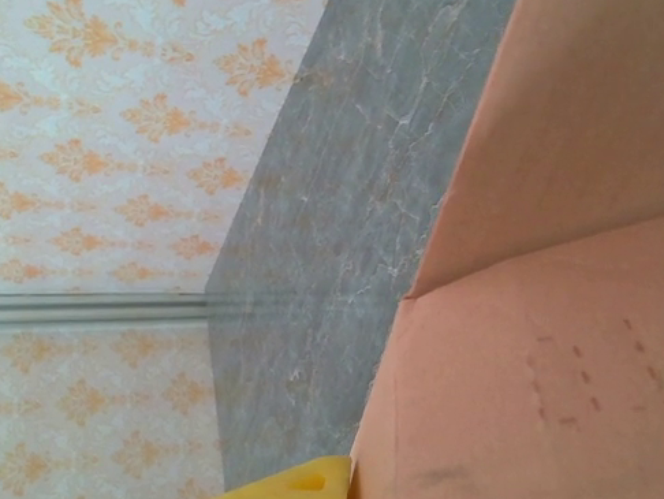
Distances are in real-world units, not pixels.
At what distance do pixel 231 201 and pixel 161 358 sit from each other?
0.909ft

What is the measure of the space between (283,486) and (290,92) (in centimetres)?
41.4

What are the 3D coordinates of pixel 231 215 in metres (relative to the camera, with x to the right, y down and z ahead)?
(-0.112, -0.038, 0.609)

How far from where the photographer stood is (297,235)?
429mm

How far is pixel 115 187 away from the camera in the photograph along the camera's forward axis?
1.749 feet

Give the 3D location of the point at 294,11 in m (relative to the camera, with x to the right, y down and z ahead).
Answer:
(-0.026, -0.170, 0.391)

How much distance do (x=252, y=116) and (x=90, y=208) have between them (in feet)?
0.673

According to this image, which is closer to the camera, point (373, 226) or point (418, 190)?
point (418, 190)

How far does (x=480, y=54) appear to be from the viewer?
233 millimetres

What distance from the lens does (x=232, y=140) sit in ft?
1.637

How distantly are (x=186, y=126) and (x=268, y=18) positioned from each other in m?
0.130

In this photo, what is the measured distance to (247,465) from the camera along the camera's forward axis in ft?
1.777

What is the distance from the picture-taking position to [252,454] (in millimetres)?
533

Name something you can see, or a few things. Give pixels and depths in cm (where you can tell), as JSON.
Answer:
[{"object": "paper box", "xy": [601, 364]}, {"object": "wallpaper", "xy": [84, 116], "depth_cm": 44.7}]

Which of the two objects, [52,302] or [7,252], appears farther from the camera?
[52,302]

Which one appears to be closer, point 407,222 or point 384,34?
point 407,222

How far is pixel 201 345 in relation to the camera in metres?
0.762

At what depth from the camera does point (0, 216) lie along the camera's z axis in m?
0.542
